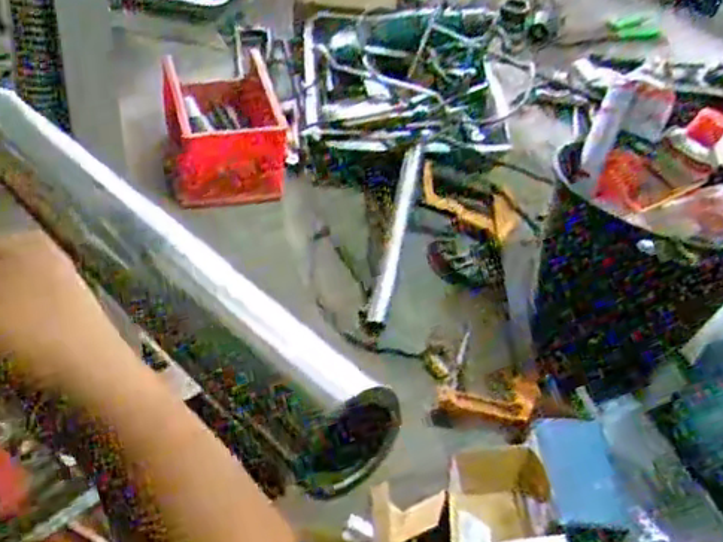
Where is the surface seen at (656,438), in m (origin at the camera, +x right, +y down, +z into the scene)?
(0.282, 0.162, 0.857)

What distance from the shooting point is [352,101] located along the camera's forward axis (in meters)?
1.241

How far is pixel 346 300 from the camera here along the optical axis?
1.022 meters

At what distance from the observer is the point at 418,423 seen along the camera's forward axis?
3.071 ft

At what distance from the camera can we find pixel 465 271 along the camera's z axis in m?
1.062

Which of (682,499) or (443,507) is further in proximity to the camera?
(682,499)

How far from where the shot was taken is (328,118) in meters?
1.235

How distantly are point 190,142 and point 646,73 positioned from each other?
1.774 feet

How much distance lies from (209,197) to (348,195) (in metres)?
0.194

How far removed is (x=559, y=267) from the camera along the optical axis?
3.051 feet

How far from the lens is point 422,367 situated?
99.0cm

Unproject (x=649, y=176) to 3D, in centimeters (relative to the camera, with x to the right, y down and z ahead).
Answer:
(30.1, -10.1, 94.0)

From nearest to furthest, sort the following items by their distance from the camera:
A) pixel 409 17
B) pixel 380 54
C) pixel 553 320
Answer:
pixel 553 320, pixel 380 54, pixel 409 17

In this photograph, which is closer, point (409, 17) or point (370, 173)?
point (370, 173)

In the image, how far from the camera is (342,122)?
1225 mm

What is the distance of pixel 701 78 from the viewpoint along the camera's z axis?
1.559m

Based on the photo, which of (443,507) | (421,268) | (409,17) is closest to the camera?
(443,507)

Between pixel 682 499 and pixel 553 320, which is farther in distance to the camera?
pixel 553 320

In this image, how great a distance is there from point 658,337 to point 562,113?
692 mm

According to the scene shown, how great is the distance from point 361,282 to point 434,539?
0.376 metres

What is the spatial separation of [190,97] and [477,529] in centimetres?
75.3

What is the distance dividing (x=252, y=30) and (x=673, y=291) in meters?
0.936

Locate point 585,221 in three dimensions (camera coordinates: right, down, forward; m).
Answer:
(0.226, -0.051, 0.899)
